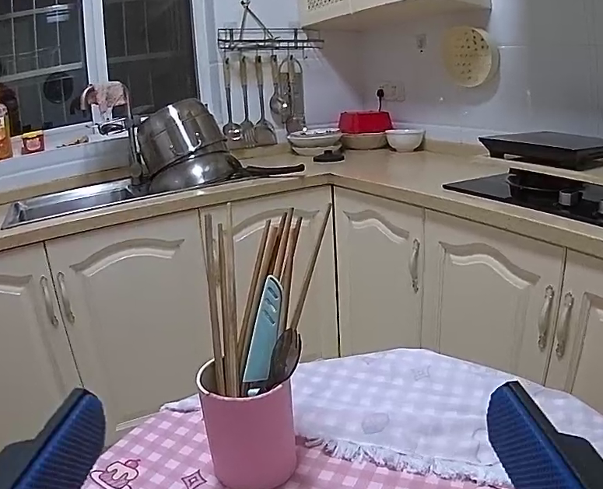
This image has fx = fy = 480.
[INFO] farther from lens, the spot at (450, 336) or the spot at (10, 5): the spot at (10, 5)
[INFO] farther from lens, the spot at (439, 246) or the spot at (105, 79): the spot at (105, 79)
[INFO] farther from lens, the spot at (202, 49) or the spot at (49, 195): the spot at (202, 49)
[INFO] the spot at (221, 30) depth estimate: 5.7 feet
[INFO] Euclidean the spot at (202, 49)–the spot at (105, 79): 1.3 feet
